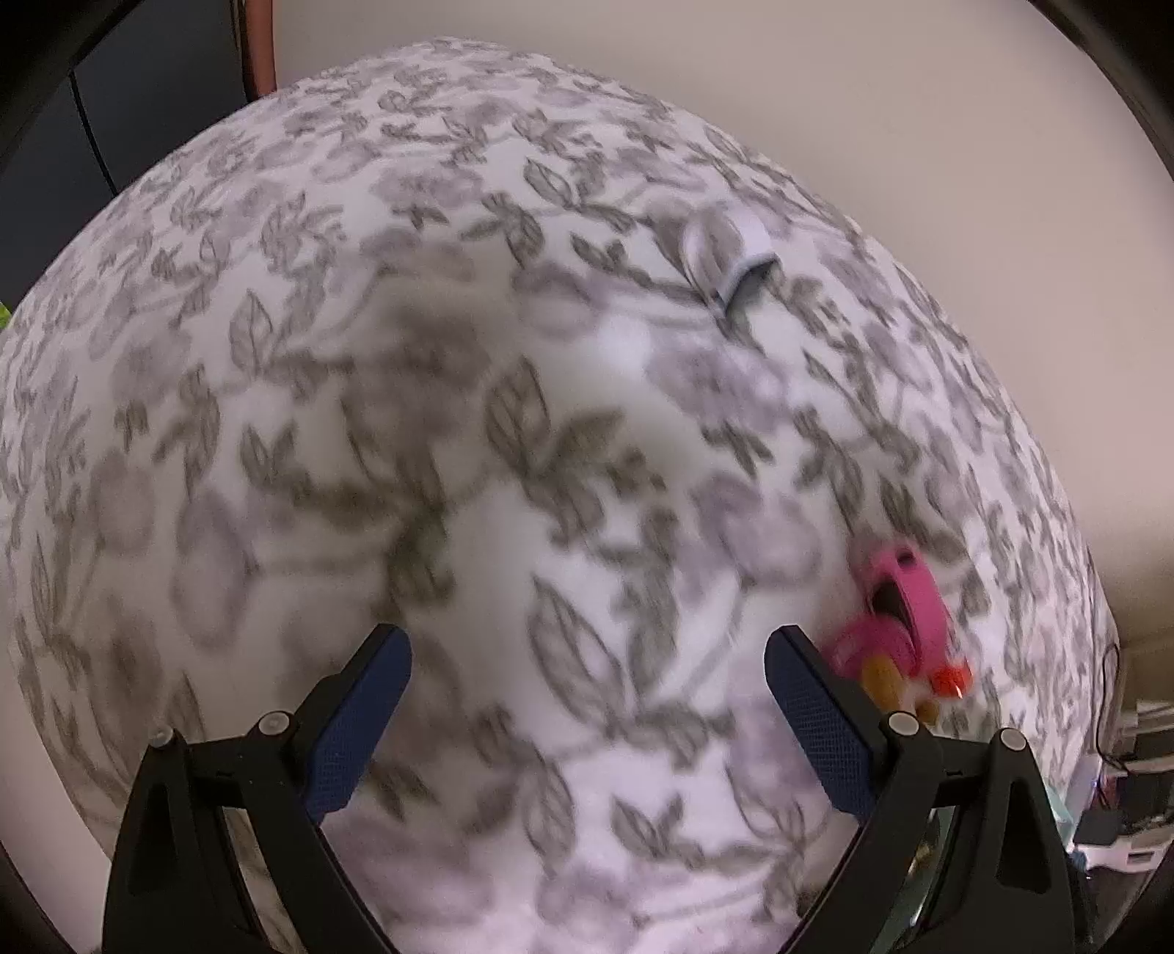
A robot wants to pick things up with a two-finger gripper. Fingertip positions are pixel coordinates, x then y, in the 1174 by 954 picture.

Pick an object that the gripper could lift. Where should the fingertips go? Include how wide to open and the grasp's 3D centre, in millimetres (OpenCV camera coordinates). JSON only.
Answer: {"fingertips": [[659, 208], [760, 324]], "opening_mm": 87, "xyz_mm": [60, -121, 194]}

